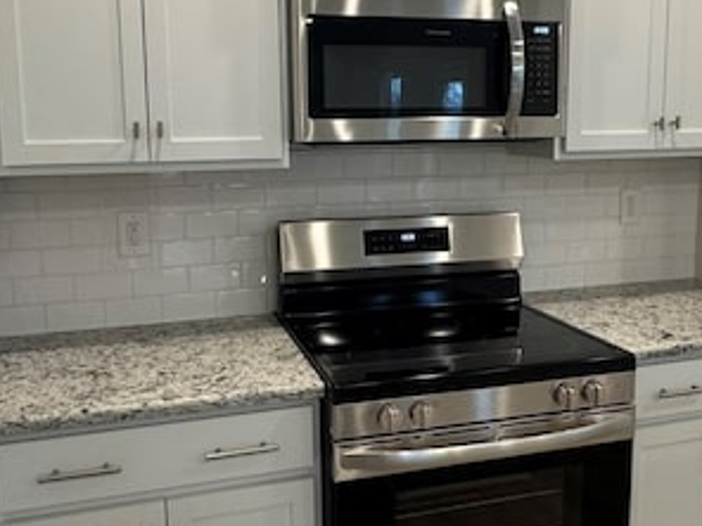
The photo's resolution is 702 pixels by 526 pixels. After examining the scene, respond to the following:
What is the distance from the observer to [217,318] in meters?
2.31

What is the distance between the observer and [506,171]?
8.27ft

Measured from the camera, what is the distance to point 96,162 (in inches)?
73.4

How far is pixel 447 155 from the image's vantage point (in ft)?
8.01

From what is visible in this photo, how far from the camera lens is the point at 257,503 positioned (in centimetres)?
179

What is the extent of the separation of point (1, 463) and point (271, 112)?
3.37 ft

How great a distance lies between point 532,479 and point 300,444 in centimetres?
61

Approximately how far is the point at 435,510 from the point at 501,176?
1158 mm

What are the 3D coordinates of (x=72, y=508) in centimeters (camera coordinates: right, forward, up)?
(-60, 168, -53)

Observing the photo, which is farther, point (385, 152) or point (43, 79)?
point (385, 152)

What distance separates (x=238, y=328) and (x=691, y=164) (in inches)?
70.1

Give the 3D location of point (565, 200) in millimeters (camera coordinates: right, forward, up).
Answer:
(762, 2618, 227)

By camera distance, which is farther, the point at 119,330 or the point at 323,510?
the point at 119,330

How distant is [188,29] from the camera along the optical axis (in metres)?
1.87

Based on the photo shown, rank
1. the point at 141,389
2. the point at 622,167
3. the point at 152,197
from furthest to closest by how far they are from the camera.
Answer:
1. the point at 622,167
2. the point at 152,197
3. the point at 141,389

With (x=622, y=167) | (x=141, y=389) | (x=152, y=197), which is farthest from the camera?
(x=622, y=167)

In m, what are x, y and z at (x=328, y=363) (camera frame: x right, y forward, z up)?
(-0.05, 1.87, -0.24)

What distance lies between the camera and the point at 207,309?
7.56 ft

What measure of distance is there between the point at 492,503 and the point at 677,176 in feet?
4.98

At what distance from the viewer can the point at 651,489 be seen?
2.12 m

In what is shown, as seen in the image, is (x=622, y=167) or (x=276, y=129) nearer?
(x=276, y=129)

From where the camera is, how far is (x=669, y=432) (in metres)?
2.10

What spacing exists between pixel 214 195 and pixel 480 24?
36.2 inches
